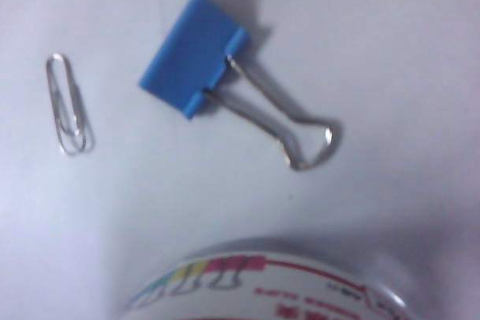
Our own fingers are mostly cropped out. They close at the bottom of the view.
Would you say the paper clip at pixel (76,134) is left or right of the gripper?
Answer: left
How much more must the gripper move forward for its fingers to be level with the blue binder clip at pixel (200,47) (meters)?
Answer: Around 0.026 m forward.
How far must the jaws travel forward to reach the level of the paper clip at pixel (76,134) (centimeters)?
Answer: It's 3.1 cm.
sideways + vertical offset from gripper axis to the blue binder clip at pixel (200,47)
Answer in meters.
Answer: It's 0.001 m right and 0.063 m up in the gripper's frame.
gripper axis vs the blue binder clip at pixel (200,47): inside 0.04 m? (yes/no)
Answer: No.
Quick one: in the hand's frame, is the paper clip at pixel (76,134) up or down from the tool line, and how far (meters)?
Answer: The up/down offset of the paper clip at pixel (76,134) from the tool axis, in the tool frame, is 0.037 m up.
